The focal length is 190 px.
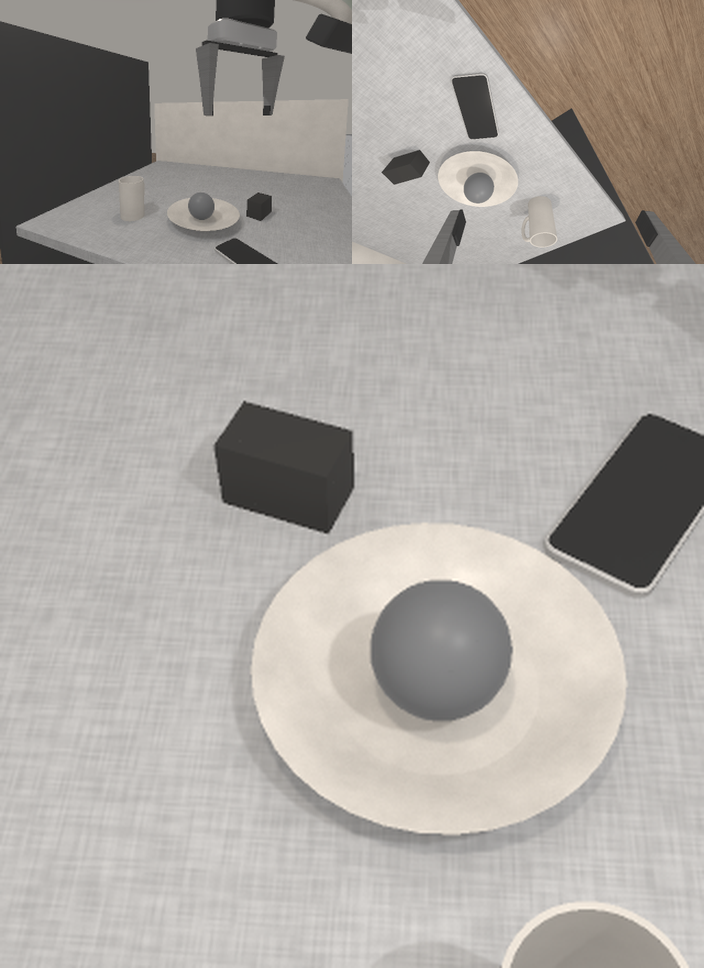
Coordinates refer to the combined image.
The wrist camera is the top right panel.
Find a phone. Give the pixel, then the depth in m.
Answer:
(476, 105), 0.396 m

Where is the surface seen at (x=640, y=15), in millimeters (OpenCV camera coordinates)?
(669, -694, 1156)

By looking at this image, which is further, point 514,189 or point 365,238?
point 365,238

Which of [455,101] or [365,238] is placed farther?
[365,238]

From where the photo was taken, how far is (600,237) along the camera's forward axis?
71.8 cm

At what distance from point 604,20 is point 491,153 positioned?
113.6 centimetres

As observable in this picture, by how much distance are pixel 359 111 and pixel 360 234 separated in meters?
0.487

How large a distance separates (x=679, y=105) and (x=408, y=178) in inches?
71.29

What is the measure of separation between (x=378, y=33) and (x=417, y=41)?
0.204 feet

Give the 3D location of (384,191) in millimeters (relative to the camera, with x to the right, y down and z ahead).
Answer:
(-392, 163, 531)

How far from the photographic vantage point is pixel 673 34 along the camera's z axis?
122.1 centimetres

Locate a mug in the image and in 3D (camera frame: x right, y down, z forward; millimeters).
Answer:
(540, 222), at (33, 233, 497)

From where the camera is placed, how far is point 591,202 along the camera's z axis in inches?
23.37

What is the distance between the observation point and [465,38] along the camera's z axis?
1.103 ft

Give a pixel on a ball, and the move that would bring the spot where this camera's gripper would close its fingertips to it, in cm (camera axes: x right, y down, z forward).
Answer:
[478, 188], offset (-12.6, 8.0, 33.3)

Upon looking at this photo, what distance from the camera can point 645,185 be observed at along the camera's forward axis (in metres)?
1.978

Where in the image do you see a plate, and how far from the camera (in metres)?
(478,163), 0.486 metres

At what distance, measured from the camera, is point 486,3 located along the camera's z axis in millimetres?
1092

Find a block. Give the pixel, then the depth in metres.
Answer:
(406,167), 0.423 metres

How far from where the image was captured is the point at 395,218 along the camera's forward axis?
59.6 centimetres

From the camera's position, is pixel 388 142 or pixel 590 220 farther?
pixel 590 220

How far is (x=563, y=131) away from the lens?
1.324m
